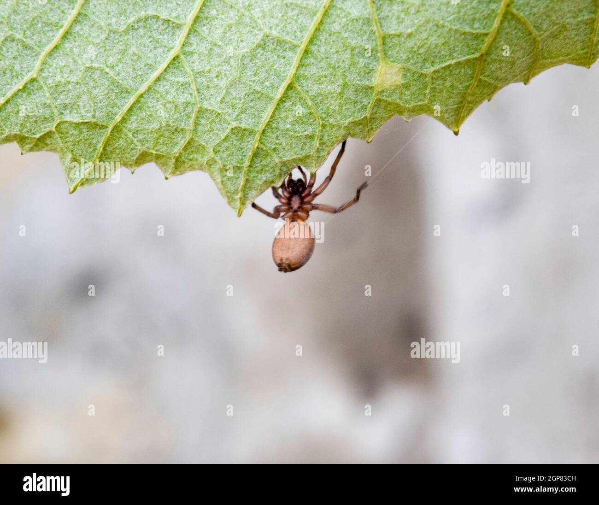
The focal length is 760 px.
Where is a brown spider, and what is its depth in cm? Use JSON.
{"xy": [297, 215], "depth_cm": 8.8}
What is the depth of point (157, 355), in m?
0.126
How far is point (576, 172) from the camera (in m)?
0.120
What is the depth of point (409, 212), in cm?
12.2
